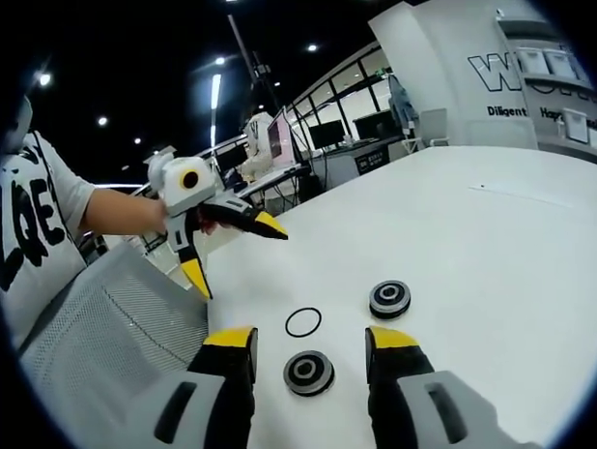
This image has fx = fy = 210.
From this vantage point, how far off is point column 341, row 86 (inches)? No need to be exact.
139 in.
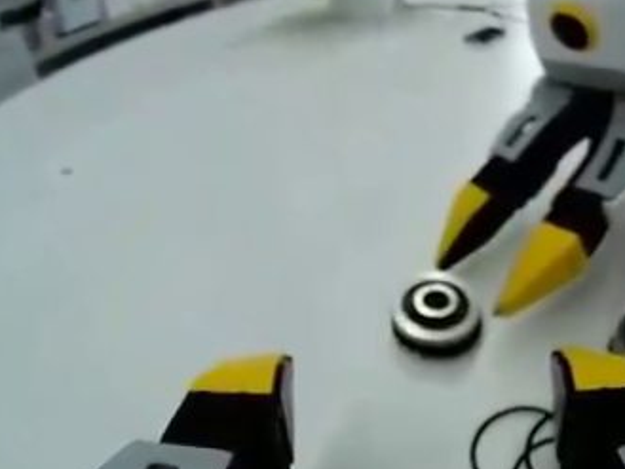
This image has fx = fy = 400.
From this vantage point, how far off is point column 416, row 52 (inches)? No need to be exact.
20 in.
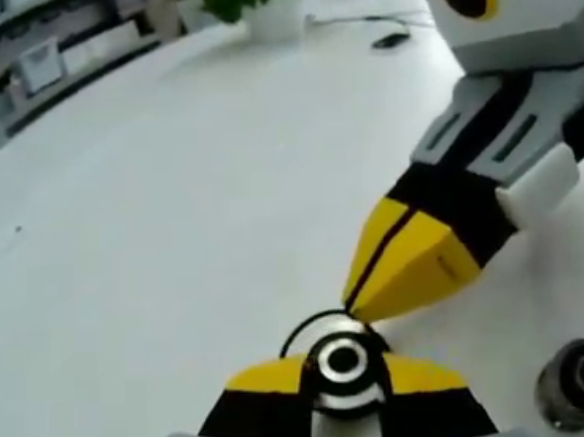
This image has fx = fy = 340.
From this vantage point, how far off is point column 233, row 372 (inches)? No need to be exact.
6 in.
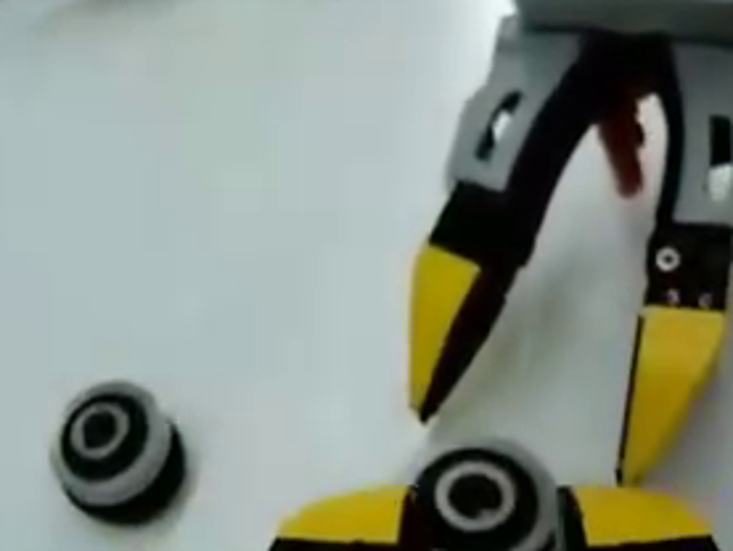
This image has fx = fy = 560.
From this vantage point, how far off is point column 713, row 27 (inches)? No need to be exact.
5 in.
